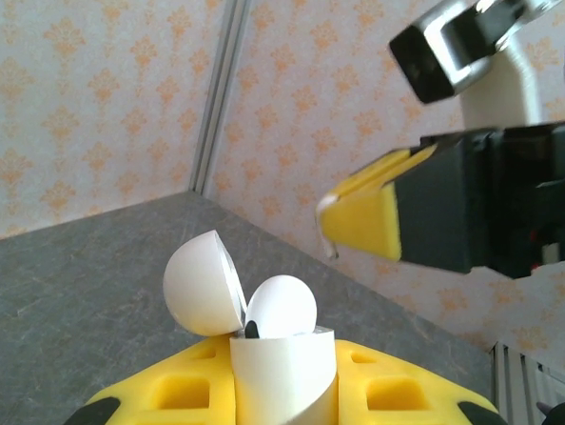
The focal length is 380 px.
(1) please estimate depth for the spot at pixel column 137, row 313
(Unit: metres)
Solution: approx. 0.493 metres
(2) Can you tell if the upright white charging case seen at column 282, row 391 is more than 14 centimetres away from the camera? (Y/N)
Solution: N
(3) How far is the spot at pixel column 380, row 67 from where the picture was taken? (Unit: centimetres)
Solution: approx. 68.2 centimetres
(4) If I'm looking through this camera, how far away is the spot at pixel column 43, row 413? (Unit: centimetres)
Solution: approx. 34.5 centimetres
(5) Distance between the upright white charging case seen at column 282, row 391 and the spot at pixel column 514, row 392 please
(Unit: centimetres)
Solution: approx. 66.6 centimetres
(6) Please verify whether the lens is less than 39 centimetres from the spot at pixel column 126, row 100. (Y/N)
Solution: N
